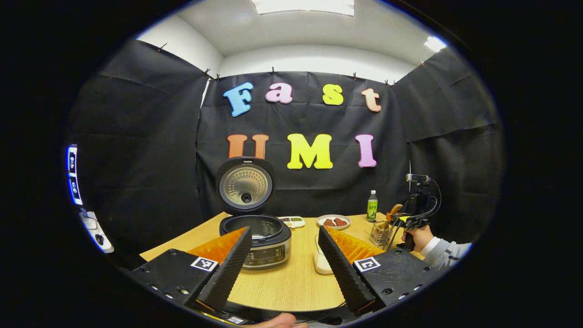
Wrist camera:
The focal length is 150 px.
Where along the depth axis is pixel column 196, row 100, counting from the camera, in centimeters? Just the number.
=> 96.4
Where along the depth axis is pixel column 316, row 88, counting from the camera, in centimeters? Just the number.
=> 112.6
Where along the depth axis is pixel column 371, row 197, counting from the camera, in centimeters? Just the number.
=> 77.3
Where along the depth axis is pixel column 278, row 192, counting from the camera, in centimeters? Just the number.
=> 108.1
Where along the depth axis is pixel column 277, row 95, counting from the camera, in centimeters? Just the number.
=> 114.4
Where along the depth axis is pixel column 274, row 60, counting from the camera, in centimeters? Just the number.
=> 120.0
